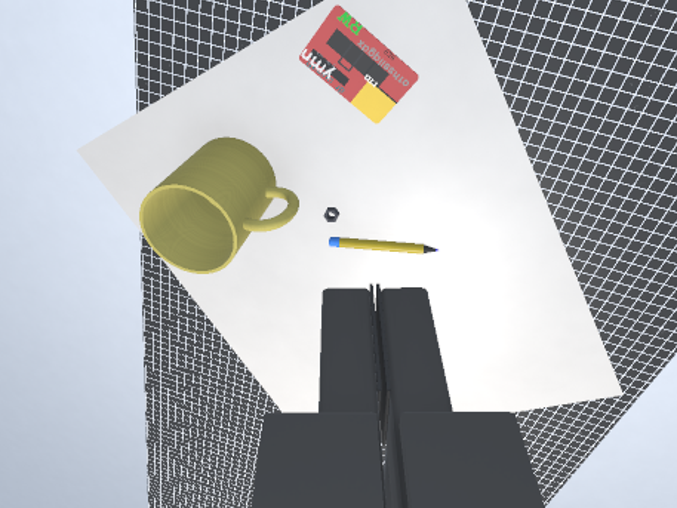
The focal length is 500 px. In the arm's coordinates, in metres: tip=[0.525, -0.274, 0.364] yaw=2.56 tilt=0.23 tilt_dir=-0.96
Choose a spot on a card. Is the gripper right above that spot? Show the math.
Card: pixel (357, 65)
Spot straight below the gripper: (430, 64)
Offset right in the image ~ -0.058 m
Offset up in the image ~ -0.002 m
Image right, in the arm's axes = (cos(yaw), sin(yaw)) = (cos(2.56), sin(2.56)) = (-0.836, 0.549)
Image up, in the arm's axes = (-sin(yaw), cos(yaw)) = (-0.549, -0.836)
Move = offset right * image right + offset up * image up = -0.058 * (-0.836, 0.549) + (-0.002) * (-0.549, -0.836) = (0.050, -0.030) m
Target = tip + move = (0.525, -0.274) + (0.050, -0.030) = (0.575, -0.304) m
Length of the move = sqrt(0.050**2 + (-0.030)**2) = 0.058 m
Lined up (within 0.02 m)? 0.058 >= 0.02, so no
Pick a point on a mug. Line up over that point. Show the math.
Mug: pixel (197, 221)
Spot straight below the gripper: (430, 64)
Offset right in the image ~ -0.205 m
Offset up in the image ~ -0.145 m
Image right, in the arm's axes = (cos(yaw), sin(yaw)) = (cos(2.56), sin(2.56)) = (-0.836, 0.549)
Image up, in the arm's axes = (-sin(yaw), cos(yaw)) = (-0.549, -0.836)
Move = offset right * image right + offset up * image up = -0.205 * (-0.836, 0.549) + (-0.145) * (-0.549, -0.836) = (0.251, 0.009) m
Target = tip + move = (0.525, -0.274) + (0.251, 0.009) = (0.776, -0.265) m
Length of the move = sqrt(0.251**2 + 0.009**2) = 0.251 m
Lined up already (within 0.02 m)? 0.251 >= 0.02, so no
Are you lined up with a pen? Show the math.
Pen: pixel (379, 245)
Spot straight below the gripper: (430, 64)
Offset right in the image ~ -0.033 m
Offset up in the image ~ -0.169 m
Image right, in the arm's axes = (cos(yaw), sin(yaw)) = (cos(2.56), sin(2.56)) = (-0.836, 0.549)
Image up, in the arm's axes = (-sin(yaw), cos(yaw)) = (-0.549, -0.836)
Move = offset right * image right + offset up * image up = -0.033 * (-0.836, 0.549) + (-0.169) * (-0.549, -0.836) = (0.120, 0.123) m
Target = tip + move = (0.525, -0.274) + (0.120, 0.123) = (0.645, -0.151) m
Length of the move = sqrt(0.120**2 + 0.123**2) = 0.172 m
Lined up (within 0.02 m)? 0.172 >= 0.02, so no
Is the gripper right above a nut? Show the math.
Nut: pixel (331, 218)
Spot straight below the gripper: (430, 64)
Offset right in the image ~ -0.082 m
Offset up in the image ~ -0.147 m
Image right, in the arm's axes = (cos(yaw), sin(yaw)) = (cos(2.56), sin(2.56)) = (-0.836, 0.549)
Image up, in the arm's axes = (-sin(yaw), cos(yaw)) = (-0.549, -0.836)
Move = offset right * image right + offset up * image up = -0.082 * (-0.836, 0.549) + (-0.147) * (-0.549, -0.836) = (0.149, 0.078) m
Target = tip + move = (0.525, -0.274) + (0.149, 0.078) = (0.674, -0.196) m
Length of the move = sqrt(0.149**2 + 0.078**2) = 0.168 m
Lined up (within 0.02 m)? 0.168 >= 0.02, so no
